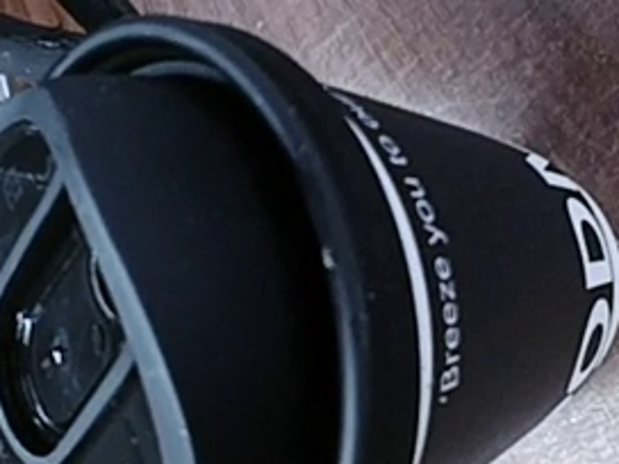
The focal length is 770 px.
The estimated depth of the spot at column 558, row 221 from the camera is 5 inches.
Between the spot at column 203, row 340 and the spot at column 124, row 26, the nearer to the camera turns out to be the spot at column 203, row 340.
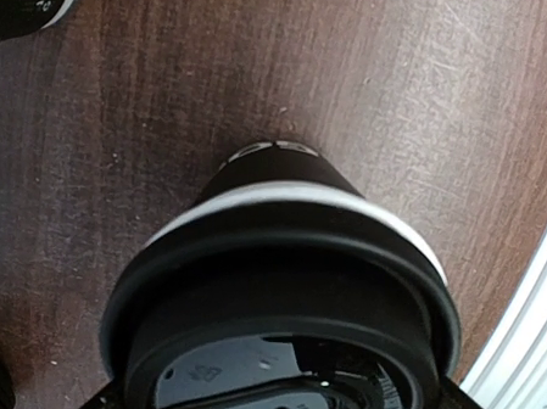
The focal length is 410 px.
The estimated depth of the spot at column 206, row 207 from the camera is 3 inches.
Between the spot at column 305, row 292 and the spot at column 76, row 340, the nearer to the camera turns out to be the spot at column 305, row 292.
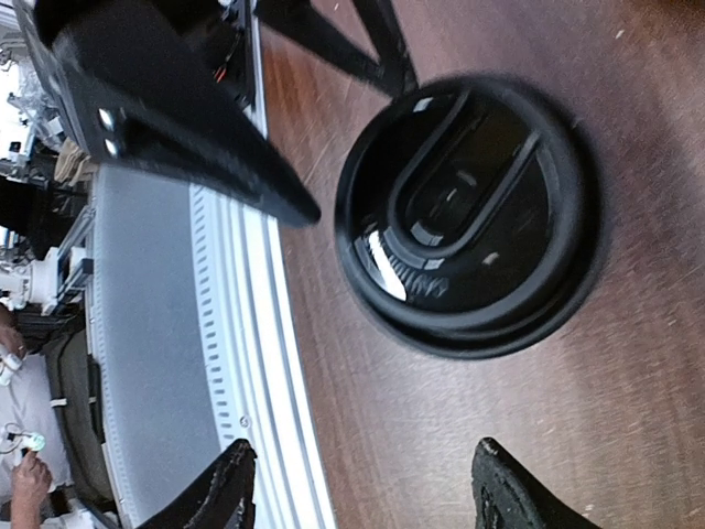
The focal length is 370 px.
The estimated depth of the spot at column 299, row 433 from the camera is 11 inches.
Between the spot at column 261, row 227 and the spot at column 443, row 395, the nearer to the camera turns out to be the spot at column 443, row 395.
